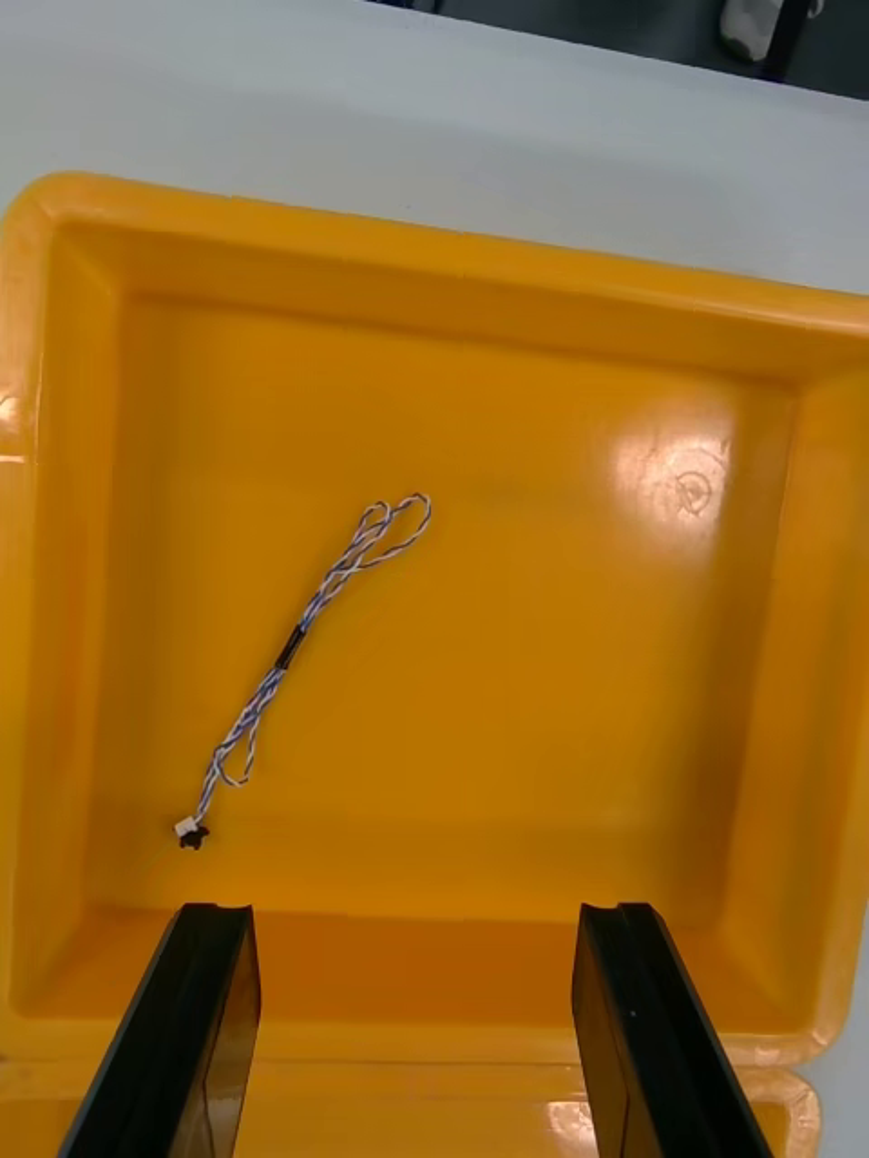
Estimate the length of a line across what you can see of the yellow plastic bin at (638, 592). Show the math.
True span ≈ 30.6 cm
Opposite edges: (434, 232), (434, 1061)
Span in pixels = 1061 − 232 = 829 px
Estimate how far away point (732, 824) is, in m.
0.35
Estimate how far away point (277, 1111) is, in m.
0.34
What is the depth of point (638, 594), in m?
0.33
